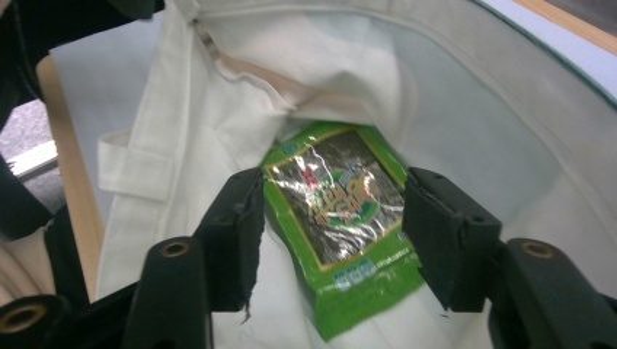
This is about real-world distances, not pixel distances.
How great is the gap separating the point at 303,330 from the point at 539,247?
0.151 meters

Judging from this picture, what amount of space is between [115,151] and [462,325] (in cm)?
22.8

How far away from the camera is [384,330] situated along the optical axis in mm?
204

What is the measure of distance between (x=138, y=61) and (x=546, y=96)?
38.9cm

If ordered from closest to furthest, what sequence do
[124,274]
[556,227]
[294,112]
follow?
[124,274], [556,227], [294,112]

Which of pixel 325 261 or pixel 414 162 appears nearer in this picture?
pixel 325 261

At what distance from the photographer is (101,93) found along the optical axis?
1.127ft

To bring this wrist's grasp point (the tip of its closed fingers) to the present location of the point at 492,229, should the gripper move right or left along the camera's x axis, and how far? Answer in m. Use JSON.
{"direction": "right", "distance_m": 0.032}

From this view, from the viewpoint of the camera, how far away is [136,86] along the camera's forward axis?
345 mm

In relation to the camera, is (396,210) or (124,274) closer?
(124,274)

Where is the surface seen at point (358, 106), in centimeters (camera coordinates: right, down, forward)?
(4.2, -5.6, 25.6)

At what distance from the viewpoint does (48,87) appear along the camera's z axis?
14.15 inches

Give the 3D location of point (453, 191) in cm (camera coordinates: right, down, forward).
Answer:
(4.0, 0.4, 8.5)

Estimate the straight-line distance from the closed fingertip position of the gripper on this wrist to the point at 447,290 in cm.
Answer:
4.8

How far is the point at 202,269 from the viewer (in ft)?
0.206

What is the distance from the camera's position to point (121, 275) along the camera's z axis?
0.491 ft

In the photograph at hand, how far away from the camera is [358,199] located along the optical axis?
0.236 metres

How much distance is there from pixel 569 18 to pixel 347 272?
426 millimetres

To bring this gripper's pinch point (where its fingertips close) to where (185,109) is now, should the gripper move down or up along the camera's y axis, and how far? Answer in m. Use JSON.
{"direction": "up", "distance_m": 0.050}

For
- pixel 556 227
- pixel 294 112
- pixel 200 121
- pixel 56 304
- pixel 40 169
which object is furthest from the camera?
pixel 40 169

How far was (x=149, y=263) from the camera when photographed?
6.4cm

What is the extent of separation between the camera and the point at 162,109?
186mm

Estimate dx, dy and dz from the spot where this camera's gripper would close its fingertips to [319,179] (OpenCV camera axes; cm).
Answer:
(0.1, -0.5, 13.4)

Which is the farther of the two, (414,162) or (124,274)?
(414,162)

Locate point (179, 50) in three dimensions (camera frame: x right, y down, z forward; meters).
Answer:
(-0.084, -0.083, 0.208)

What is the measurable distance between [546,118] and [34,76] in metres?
0.502

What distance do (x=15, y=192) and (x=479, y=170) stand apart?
56.7 cm
